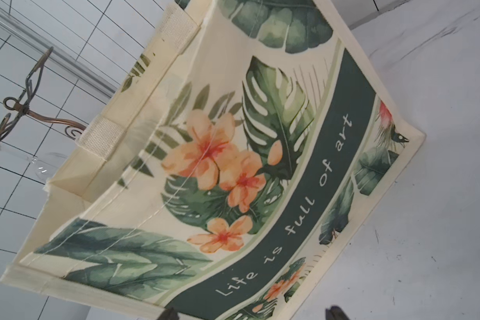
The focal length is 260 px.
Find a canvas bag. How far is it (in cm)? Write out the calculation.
Position in the image: (250, 142)
Edges: (130, 314), (337, 12)
Apparent size = sqrt((337 - 130)^2 + (314 - 12)^2) = 366 px
True size: about 27.3 cm
Depth = focal length * true size / apparent size = 260 * 27.3 / 366 = 19.4 cm
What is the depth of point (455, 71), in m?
0.296
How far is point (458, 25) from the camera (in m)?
0.319
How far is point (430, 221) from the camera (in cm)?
25.1
